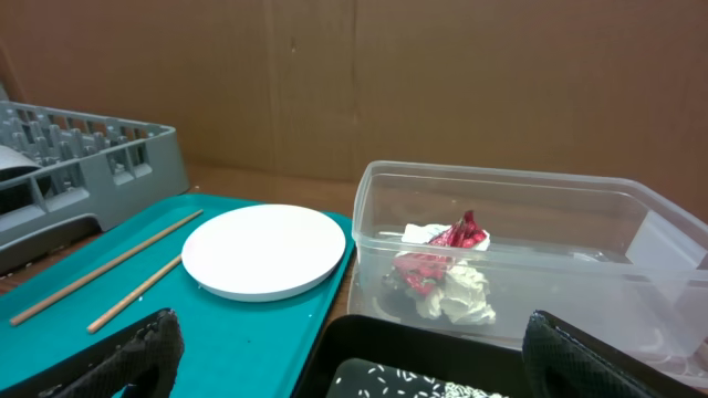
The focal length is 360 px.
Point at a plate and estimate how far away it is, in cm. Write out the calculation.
Location: (263, 250)
Opposite edges: (181, 253), (342, 253)
Apparent size = 342 - 181 = 161 px
True size: about 17.8 cm
Distance = focal length * true size / apparent size = 360 * 17.8 / 161 = 39.8 cm
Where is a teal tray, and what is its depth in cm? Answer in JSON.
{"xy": [249, 338], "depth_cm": 31.8}
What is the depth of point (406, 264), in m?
0.295
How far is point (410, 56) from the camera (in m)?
0.536
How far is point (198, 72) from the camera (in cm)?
63.3
